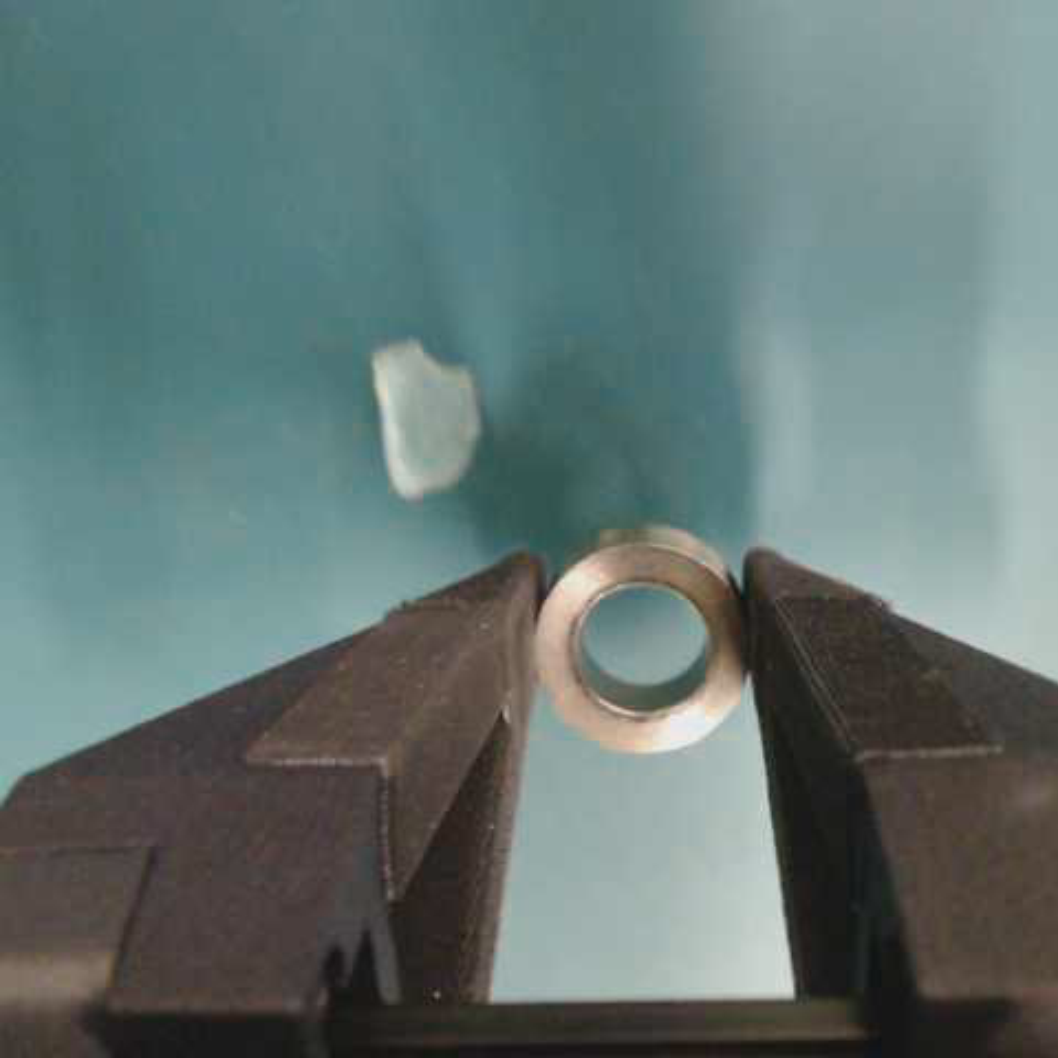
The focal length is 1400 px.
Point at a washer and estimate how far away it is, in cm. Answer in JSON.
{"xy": [646, 728], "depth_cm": 16.3}
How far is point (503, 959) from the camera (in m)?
0.19
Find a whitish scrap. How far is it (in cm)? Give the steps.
Pixel: (424, 415)
Endpoints: (419, 343), (441, 491)
Span in pixels = sqrt((441 - 419)^2 + (491 - 343)^2) = 150 px
Real span: about 1.9 cm
Distance from the camera = focal length * real span / span in pixels = 1400 * 1.9 / 150 = 17.7 cm
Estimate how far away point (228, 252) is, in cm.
17.0
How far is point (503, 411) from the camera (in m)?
0.17
